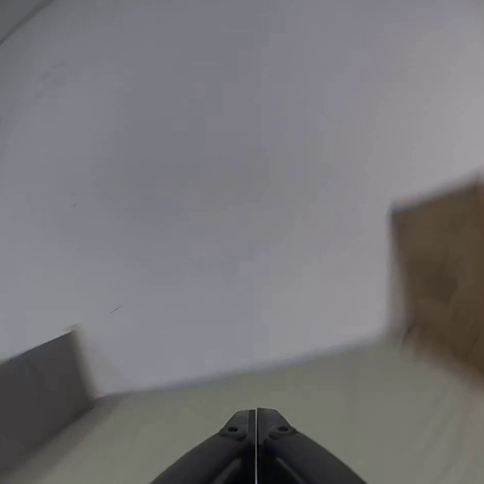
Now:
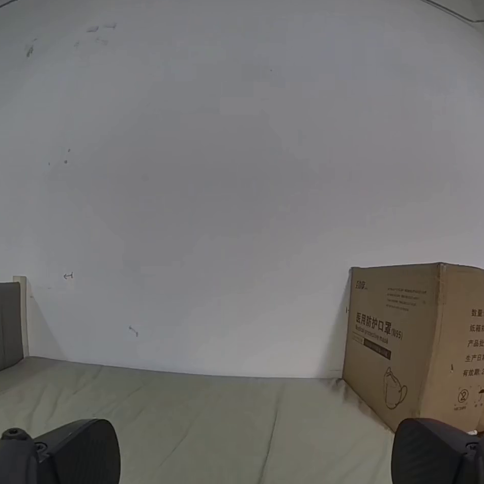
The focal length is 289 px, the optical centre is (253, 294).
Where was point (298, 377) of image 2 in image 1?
[367, 336]
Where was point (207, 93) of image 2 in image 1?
[181, 89]
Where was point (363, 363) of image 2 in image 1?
[429, 308]
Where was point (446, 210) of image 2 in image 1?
[463, 122]
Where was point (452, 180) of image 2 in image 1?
[457, 89]
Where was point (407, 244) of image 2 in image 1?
[436, 169]
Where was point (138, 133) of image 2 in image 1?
[130, 153]
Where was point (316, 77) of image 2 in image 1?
[281, 32]
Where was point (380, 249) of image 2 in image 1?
[410, 183]
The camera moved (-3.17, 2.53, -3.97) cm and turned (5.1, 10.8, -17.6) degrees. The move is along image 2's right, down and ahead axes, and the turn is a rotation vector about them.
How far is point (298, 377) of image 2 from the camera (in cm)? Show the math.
Match in image 1: (367, 336)
Lens distortion: too large to triangulate
Depth ≈ 122.0 cm
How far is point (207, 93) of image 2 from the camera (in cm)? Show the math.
Match in image 1: (181, 89)
Lens distortion: too large to triangulate
Depth ≈ 113.3 cm
